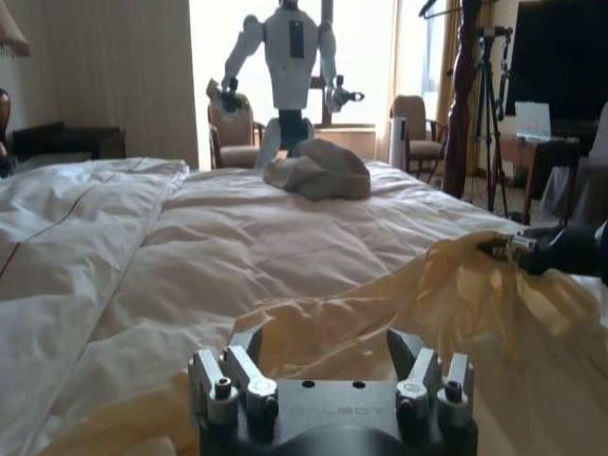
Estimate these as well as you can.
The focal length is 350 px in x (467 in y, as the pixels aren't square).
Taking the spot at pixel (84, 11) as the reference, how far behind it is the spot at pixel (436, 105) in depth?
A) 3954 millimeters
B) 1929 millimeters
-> B)
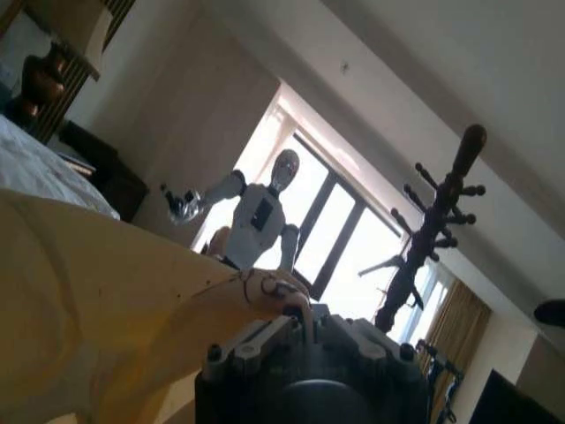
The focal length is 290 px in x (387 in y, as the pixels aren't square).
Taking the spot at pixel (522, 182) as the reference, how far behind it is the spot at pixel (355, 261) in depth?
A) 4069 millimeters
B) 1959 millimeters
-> B)
